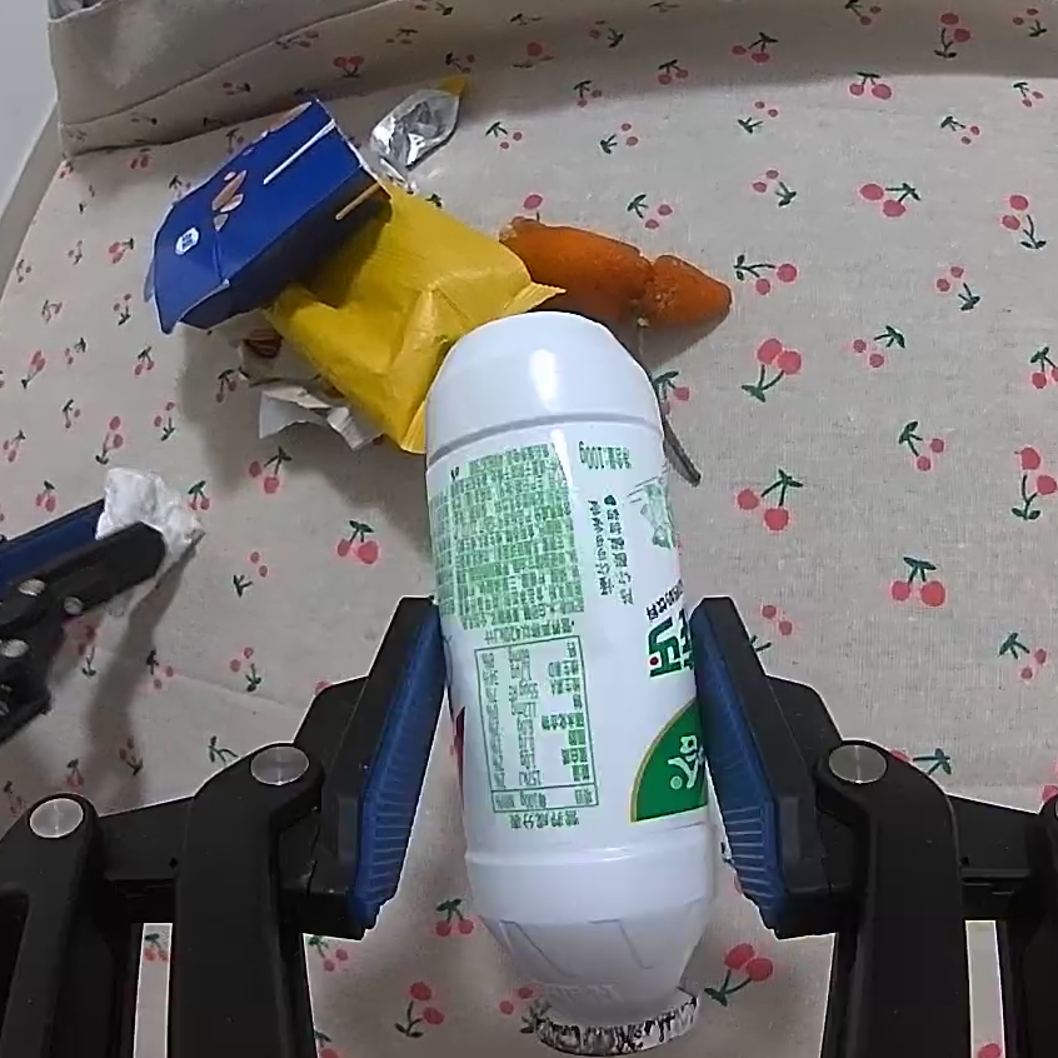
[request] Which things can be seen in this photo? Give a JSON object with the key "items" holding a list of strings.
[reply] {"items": ["white bottle", "yellow wrapper", "blue box", "orange-brown carrot-like object", "silver foil scrap", "crumpled white tissue", "black and blue grippers", "cherry-patterned cloth"]}
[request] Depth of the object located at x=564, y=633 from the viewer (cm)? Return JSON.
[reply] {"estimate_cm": 9.5}
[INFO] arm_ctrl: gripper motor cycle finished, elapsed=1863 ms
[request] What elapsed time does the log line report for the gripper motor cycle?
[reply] 1863 ms
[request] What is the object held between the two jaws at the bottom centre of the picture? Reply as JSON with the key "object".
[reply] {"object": "white plastic bottle"}
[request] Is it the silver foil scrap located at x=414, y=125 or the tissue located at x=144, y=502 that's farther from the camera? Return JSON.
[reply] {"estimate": "silver foil scrap"}
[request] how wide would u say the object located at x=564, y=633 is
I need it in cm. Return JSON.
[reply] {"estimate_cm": 3.1}
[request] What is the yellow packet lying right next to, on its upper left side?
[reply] A blue box
